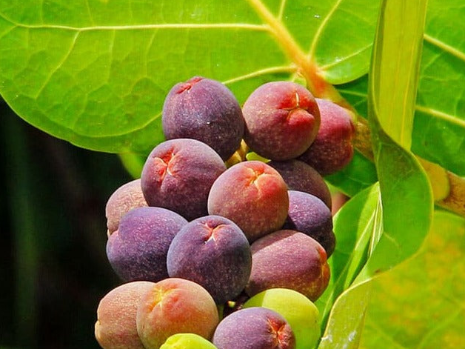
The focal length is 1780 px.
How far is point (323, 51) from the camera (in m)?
0.486
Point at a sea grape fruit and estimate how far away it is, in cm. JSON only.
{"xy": [212, 256], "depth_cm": 41.1}
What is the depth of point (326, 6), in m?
0.482
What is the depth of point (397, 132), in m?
0.426
